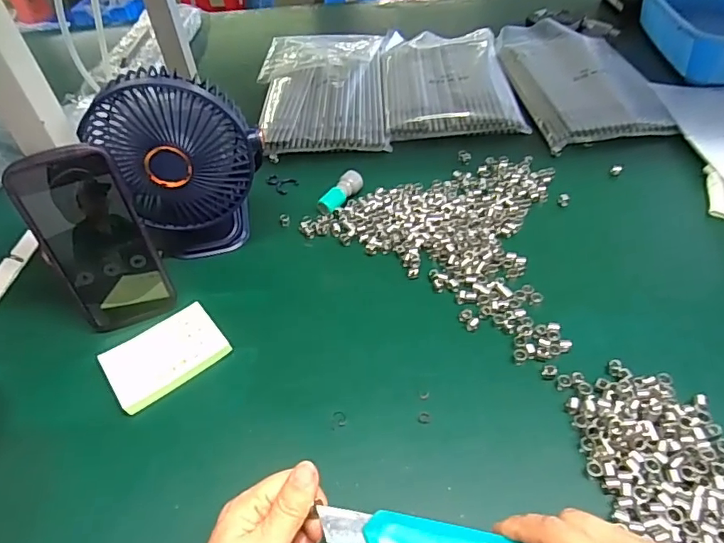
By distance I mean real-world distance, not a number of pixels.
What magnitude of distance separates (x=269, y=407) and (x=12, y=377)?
0.242 meters

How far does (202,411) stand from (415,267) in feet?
0.770

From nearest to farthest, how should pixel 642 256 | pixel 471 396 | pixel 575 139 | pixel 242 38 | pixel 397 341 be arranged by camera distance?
pixel 471 396, pixel 397 341, pixel 642 256, pixel 575 139, pixel 242 38

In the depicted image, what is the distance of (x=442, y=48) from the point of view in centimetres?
81.9

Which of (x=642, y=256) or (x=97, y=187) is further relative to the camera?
(x=642, y=256)

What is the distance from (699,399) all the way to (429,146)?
41.6 cm

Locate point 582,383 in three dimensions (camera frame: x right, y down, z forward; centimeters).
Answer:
(17.1, 8.7, 39.2)

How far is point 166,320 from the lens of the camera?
46.6 cm

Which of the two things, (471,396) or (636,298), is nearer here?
(471,396)

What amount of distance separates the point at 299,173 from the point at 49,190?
302 mm

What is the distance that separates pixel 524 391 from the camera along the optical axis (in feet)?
1.307

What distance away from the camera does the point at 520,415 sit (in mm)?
385

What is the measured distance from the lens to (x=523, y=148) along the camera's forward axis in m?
0.635

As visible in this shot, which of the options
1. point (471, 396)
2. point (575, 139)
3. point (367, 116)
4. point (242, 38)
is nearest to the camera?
point (471, 396)

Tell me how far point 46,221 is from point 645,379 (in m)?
0.486

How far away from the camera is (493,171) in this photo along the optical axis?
0.599 meters

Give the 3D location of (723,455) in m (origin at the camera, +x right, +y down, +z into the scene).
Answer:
(0.246, 0.125, 0.343)

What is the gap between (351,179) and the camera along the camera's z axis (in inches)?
23.00

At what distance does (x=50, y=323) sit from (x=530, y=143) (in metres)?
0.581

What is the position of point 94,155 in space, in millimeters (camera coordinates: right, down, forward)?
(-209, -91, 392)

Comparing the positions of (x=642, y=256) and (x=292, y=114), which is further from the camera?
(x=292, y=114)

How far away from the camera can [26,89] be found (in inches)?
14.12

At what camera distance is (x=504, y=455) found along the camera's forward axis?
0.363m
